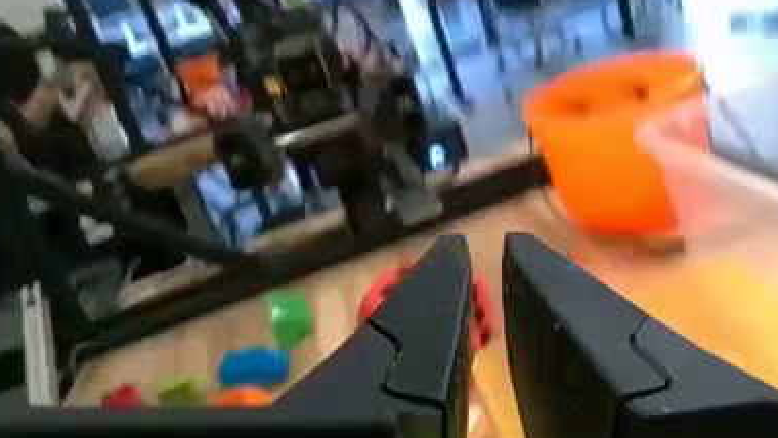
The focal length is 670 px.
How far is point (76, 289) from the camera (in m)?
0.769
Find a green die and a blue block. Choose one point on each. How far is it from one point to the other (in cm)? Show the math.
Green die: pixel (287, 305), depth ≈ 67.7 cm
Blue block: pixel (256, 367), depth ≈ 59.3 cm
Difference across the image ≈ 3.8 cm
Depth difference = 67.7 - 59.3 = 8.4 cm
Straight-line distance = sqrt(difference across the image^2 + depth difference^2) = sqrt(3.8^2 + 8.4^2) = 9.2 cm
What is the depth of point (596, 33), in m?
4.516
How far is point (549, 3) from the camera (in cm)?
446.0
